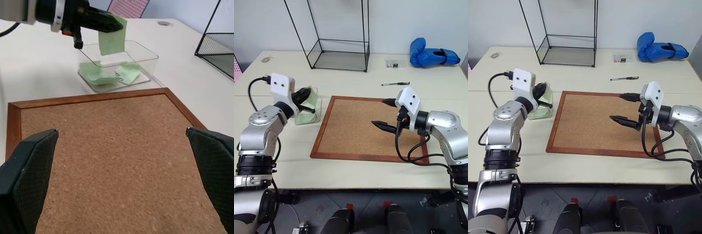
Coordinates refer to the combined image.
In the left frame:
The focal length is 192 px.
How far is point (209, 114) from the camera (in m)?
0.350
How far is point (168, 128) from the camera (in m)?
0.297
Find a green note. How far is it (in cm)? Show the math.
Pixel: (112, 41)
Edges: (98, 33), (124, 36)
Size in pixels = √((124 - 98)² + (36 - 33)²) = 26 px
Actual size ≈ 4.6 cm
Depth = focal length × actual size / size in pixels = 192 × 4.6 / 26 = 34.0 cm
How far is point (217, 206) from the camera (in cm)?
7.6
